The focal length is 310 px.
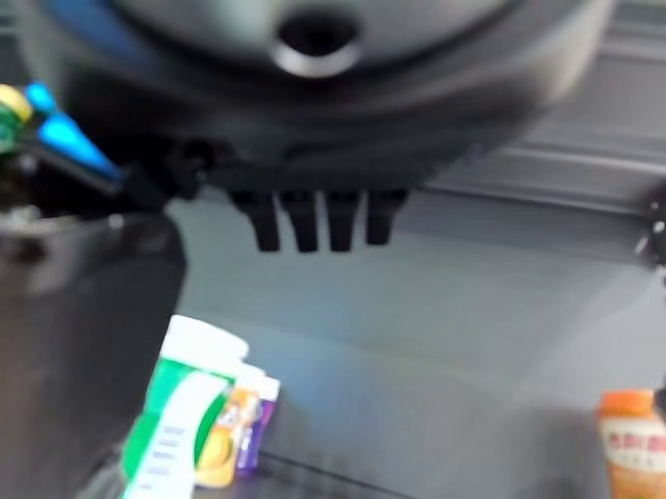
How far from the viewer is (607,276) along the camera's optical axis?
0.405 meters

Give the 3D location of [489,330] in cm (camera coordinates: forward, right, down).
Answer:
(38.7, 19.5, 8.6)

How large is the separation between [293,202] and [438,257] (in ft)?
1.237

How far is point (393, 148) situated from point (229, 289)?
0.416 meters

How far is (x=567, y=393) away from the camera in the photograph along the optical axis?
35.0 centimetres

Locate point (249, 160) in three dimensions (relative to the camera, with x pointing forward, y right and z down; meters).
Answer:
(0.064, -0.017, -0.020)

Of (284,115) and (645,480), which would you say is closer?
(284,115)

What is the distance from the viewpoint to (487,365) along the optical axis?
14.54 inches

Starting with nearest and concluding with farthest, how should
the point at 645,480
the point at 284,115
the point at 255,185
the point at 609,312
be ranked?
the point at 284,115 < the point at 255,185 < the point at 645,480 < the point at 609,312

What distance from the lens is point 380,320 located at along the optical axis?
40.4 centimetres

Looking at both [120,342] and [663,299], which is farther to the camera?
[663,299]

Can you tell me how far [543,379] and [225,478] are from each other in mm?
345

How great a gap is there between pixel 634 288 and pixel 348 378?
0.381 metres

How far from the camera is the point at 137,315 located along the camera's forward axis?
0.066 m

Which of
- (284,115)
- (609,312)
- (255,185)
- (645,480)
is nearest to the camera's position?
(284,115)

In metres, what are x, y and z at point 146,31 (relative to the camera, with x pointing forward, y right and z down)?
(0.042, -0.025, -0.031)

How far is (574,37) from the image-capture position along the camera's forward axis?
0.150ft

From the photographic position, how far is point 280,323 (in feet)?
1.357

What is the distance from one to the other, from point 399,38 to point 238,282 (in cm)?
43.0

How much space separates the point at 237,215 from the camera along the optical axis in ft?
1.621

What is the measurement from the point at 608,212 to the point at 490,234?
0.171 meters

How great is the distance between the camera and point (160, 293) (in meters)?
0.070

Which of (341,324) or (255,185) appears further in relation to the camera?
(341,324)
